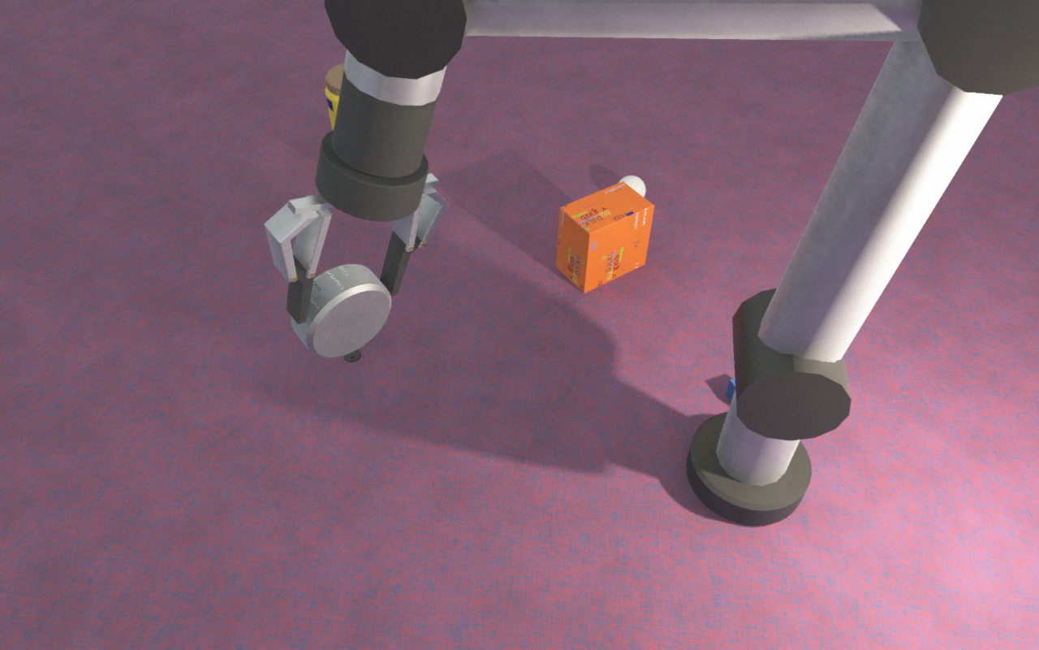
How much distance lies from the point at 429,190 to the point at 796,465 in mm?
427

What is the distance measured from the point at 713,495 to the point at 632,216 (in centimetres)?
34.2

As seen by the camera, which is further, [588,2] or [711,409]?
[711,409]

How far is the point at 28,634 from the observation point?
0.66 m

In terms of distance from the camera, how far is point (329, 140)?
575 mm

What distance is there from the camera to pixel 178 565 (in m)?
0.70

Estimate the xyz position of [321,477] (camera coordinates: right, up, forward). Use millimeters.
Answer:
(-194, -149, 765)

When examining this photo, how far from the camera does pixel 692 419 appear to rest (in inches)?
32.20

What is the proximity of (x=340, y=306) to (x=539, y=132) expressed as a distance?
64.1 centimetres

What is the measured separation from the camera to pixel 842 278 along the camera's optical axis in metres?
0.54

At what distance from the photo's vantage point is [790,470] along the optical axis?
0.73 meters

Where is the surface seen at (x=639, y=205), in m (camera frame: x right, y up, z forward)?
(0.141, 0.141, 0.919)

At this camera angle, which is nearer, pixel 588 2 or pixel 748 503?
pixel 588 2

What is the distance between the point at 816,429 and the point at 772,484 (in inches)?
4.42

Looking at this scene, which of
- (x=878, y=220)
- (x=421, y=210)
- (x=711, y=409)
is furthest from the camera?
(x=711, y=409)

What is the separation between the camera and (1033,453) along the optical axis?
0.79 meters

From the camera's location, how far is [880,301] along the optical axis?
94.4 centimetres
